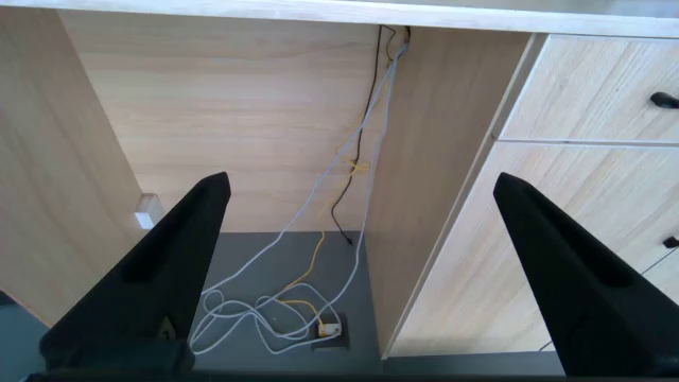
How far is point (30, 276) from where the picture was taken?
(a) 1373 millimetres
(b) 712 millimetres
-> (b)
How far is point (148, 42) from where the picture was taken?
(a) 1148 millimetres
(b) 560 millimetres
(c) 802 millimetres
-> (c)
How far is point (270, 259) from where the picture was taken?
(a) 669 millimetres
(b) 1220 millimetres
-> (b)
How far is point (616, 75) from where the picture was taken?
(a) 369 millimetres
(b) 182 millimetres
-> (a)
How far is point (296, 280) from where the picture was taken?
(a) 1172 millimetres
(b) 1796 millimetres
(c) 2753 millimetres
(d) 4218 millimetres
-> (a)
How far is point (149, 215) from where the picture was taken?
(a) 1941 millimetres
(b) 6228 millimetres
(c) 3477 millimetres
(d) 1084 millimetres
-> (d)
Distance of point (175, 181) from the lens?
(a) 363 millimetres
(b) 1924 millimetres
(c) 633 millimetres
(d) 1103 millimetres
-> (d)
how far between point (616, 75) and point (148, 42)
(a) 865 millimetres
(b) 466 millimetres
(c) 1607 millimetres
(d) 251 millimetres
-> (a)
